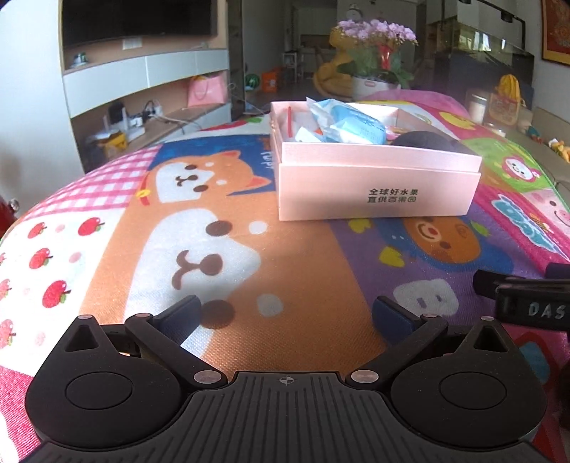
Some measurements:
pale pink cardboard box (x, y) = (378, 194)
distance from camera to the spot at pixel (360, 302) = 16.0 cm.
